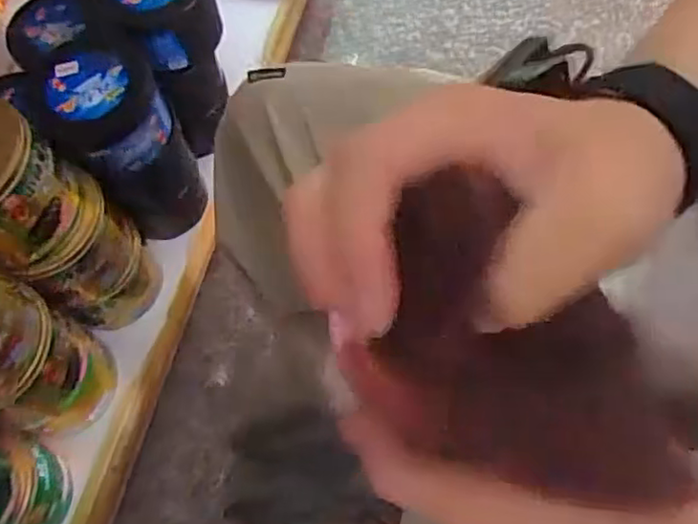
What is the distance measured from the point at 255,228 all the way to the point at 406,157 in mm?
491

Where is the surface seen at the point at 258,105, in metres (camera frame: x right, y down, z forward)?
(-0.077, -0.132, 0.537)

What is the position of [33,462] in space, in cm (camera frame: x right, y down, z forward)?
(-35.5, 22.6, 71.5)

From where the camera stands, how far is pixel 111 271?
741 millimetres

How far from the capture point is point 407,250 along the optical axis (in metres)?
0.171

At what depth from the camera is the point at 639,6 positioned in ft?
3.941

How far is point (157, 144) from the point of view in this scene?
0.722m

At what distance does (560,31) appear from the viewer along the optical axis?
120.6cm

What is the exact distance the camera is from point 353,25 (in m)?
1.230

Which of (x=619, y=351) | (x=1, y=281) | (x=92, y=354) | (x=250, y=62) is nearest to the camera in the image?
(x=619, y=351)

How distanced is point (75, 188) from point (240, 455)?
15.87 inches

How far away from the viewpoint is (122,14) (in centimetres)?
68.8

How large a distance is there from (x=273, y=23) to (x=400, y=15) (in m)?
0.274

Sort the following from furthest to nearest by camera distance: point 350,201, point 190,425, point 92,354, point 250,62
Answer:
point 250,62, point 190,425, point 92,354, point 350,201

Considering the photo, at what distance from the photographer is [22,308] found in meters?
0.614

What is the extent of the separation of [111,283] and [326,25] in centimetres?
71.4

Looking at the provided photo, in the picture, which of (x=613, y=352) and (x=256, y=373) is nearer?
(x=613, y=352)

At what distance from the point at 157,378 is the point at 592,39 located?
0.978m

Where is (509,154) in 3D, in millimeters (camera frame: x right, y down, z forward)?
(44, -29, 174)

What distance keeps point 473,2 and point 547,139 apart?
115.6cm

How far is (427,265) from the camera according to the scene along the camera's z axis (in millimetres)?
173

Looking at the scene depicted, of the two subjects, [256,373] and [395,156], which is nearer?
[395,156]

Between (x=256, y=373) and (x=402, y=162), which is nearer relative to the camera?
(x=402, y=162)
